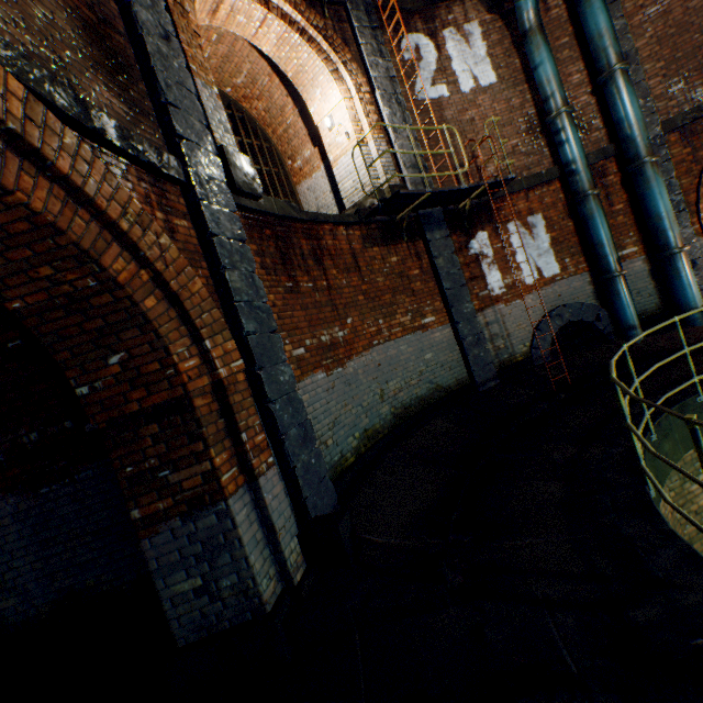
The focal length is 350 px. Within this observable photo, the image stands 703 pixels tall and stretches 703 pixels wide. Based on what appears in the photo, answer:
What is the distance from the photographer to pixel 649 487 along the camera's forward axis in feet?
12.1

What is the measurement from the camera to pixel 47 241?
237 centimetres

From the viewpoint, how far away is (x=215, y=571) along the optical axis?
3127 mm

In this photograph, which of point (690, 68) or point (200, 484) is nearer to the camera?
point (200, 484)

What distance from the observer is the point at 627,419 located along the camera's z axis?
144 inches

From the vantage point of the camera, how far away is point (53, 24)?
2.89m

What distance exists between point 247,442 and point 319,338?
2.47 m

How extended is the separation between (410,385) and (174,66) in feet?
19.7

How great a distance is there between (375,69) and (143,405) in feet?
28.2

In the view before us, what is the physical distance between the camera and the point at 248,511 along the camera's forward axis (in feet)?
10.9

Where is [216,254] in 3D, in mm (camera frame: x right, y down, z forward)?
(-1465, -1058, 3826)

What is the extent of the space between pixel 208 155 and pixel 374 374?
415cm

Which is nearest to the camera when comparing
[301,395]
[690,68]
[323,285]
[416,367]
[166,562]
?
[166,562]

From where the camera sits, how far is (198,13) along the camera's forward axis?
6082 millimetres

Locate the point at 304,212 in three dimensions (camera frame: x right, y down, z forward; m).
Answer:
(-0.79, -2.36, 5.97)

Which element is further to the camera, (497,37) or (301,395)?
(497,37)

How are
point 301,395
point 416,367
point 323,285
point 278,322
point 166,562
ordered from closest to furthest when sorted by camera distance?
1. point 166,562
2. point 301,395
3. point 278,322
4. point 323,285
5. point 416,367

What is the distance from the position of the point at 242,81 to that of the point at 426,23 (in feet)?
15.6

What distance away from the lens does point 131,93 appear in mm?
3605

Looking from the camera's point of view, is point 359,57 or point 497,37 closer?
point 359,57

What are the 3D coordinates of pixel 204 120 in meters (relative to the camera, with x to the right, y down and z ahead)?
(-1.83, -2.89, 4.39)

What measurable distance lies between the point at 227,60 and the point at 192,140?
6.11m

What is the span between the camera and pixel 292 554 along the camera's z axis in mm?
3504
